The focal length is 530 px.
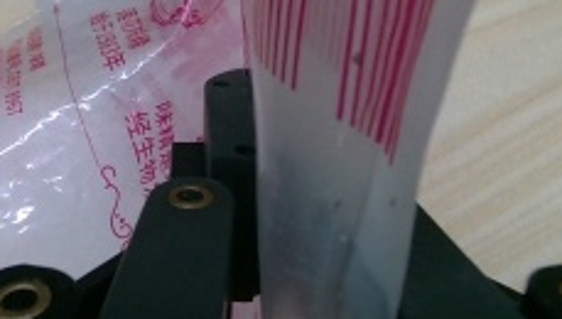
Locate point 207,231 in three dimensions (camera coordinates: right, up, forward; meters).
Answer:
(-0.010, -0.009, 0.069)

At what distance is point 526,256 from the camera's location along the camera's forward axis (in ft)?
0.435

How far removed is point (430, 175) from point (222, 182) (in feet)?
0.236

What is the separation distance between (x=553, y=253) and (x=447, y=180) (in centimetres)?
2.7

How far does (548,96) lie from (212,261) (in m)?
0.119

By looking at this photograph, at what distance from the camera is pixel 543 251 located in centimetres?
13.3

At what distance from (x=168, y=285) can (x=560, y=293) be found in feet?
0.143

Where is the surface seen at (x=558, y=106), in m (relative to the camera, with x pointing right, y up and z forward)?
(0.072, 0.014, 0.148)

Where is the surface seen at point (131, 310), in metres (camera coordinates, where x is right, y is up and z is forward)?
(-0.016, -0.016, 0.056)

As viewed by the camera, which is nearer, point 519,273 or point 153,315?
point 153,315

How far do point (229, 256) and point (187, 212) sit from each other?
1.1cm

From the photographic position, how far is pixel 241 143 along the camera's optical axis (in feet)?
0.284

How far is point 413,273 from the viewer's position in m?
0.065

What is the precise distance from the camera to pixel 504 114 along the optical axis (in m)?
0.147

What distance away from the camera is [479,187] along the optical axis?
139 millimetres

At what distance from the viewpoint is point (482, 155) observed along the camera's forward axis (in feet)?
0.465

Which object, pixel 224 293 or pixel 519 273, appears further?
pixel 519 273

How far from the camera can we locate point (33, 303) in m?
0.059

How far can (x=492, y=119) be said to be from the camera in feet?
0.479

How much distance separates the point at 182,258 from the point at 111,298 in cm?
1.0
